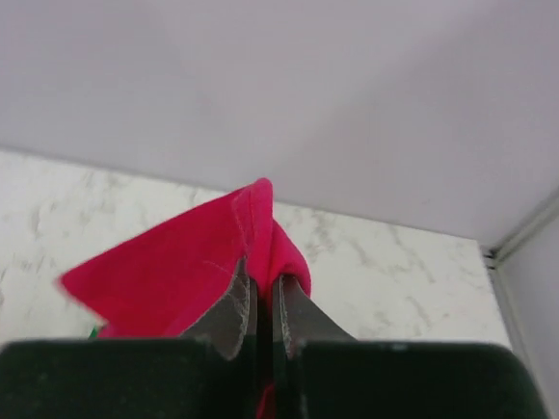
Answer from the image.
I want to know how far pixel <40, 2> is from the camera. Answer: I'd say 52.9 centimetres.
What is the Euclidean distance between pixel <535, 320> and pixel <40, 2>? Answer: They're about 99.2 centimetres apart.
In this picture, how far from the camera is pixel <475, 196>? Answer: It's 73.4 centimetres away.
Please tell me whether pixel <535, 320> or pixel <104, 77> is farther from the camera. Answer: Pixel <535, 320> is the more distant one.
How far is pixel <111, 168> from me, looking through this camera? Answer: That's 75.9 centimetres.
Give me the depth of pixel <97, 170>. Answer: That's 75.5 centimetres.
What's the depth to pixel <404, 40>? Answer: Pixel <404, 40> sits about 53.1 centimetres away.
